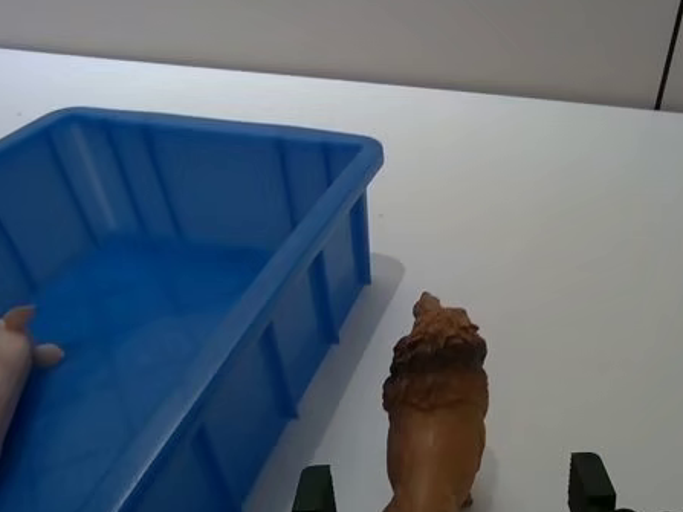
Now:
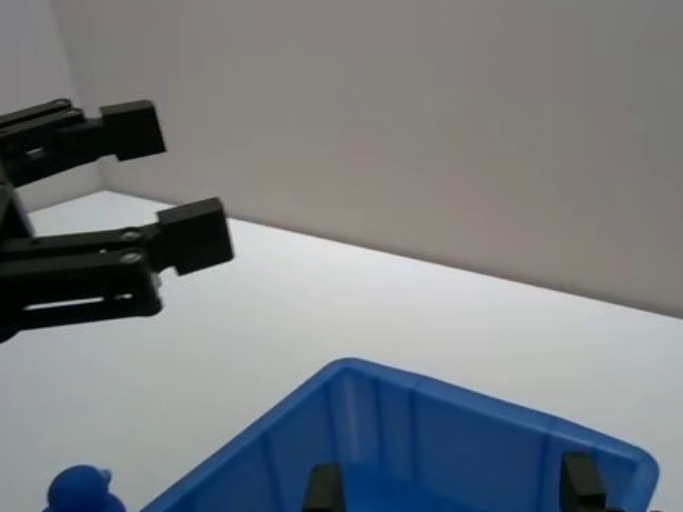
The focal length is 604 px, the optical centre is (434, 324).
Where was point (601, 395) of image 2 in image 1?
hidden
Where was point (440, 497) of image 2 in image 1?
[205, 244]
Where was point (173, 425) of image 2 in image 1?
out of view
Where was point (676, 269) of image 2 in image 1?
[436, 37]
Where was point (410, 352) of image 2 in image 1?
hidden
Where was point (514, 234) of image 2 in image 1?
[276, 22]
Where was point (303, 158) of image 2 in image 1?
out of view
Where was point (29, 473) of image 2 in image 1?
out of view
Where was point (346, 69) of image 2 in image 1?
out of view
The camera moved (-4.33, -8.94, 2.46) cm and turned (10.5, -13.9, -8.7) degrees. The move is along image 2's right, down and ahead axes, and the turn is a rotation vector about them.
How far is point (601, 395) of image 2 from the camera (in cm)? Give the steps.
Match in image 1: hidden, so can't triangulate
Depth by eye ≈ 41.8 cm
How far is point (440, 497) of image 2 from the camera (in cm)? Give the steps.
Match in image 1: (205, 244)
Lens distortion: small
Corrected for the turn = (205, 244) rotated by (-10.5, 13.9, 8.7) degrees = (368, 336)
Shift in y = 336 - 497 = -161 px
Pixels from centre = 336 - 324 = 12 px
Depth = (focal length * move down - pixels from centre * move ahead) / shift = (604 * (-8.94) - 12 * 2.46) / (-161) = (-5399.76 - 29.52) / (-161) = -5429.28 / (-161) = 33.7 cm
